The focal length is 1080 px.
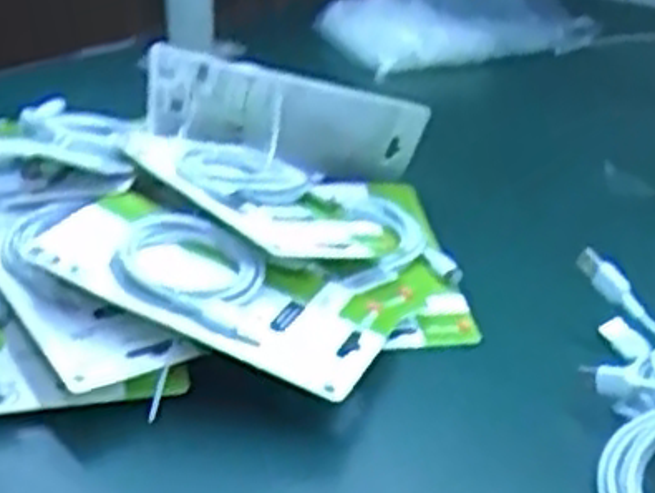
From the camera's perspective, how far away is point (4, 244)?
0.579 metres

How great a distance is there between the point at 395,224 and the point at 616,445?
21.6cm

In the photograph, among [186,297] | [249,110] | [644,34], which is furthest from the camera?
[644,34]

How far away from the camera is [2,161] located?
2.128 ft

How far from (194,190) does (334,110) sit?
0.403ft

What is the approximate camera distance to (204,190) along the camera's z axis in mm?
602

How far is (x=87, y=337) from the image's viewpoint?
53.4 cm

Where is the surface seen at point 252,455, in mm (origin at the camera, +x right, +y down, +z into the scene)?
(-38, 106, 544)

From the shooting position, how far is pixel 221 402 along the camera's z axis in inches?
21.13

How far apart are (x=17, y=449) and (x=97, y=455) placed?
0.039m

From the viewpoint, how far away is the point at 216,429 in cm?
54.0

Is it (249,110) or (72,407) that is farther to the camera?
(249,110)

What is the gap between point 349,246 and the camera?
1.886 ft

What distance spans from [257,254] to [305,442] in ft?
0.326

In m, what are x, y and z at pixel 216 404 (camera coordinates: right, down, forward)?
(-0.055, 0.079, 0.536)

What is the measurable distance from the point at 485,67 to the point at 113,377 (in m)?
0.545

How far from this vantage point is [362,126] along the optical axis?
685 mm

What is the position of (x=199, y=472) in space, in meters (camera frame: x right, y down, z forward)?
(-0.065, 0.114, 0.543)

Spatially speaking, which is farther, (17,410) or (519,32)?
(519,32)

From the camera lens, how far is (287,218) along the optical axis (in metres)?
0.600

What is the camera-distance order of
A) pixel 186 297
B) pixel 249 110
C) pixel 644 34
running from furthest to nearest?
pixel 644 34 → pixel 249 110 → pixel 186 297

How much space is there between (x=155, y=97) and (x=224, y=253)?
15.0 cm

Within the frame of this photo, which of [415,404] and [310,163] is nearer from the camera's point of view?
[415,404]
